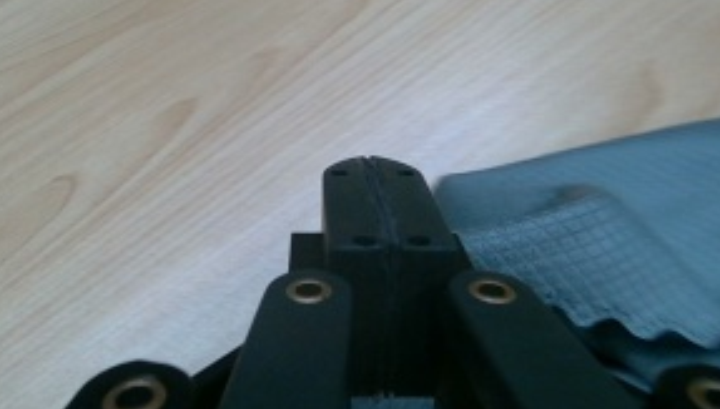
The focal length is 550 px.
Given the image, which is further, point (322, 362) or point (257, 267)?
point (257, 267)

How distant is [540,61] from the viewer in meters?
0.200

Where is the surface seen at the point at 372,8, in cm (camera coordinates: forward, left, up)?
(21.5, -0.5, 7.8)

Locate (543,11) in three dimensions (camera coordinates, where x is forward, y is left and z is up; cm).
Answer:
(21.1, -7.0, 7.4)

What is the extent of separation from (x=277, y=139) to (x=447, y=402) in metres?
0.127

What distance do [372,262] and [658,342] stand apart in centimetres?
7.4

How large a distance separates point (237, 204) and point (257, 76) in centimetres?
5.4

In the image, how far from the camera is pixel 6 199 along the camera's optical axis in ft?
0.593

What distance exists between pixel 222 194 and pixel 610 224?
0.115 m

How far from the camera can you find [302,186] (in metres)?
0.180

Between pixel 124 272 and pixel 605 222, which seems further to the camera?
pixel 124 272

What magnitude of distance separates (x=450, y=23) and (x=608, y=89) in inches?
2.41

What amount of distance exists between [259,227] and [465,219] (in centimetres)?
6.4

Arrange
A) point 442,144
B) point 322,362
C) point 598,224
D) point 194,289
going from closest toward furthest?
point 322,362 < point 598,224 < point 194,289 < point 442,144

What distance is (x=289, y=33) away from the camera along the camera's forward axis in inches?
8.30

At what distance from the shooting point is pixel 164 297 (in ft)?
0.538

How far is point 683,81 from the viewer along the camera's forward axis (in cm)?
19.4

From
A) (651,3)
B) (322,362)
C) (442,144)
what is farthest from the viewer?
(651,3)

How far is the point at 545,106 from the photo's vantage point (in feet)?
0.627

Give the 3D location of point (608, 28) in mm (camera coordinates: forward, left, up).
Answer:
(206, -91, 65)

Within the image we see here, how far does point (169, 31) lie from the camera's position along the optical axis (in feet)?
0.701

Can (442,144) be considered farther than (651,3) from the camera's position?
No

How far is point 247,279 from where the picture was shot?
0.545ft
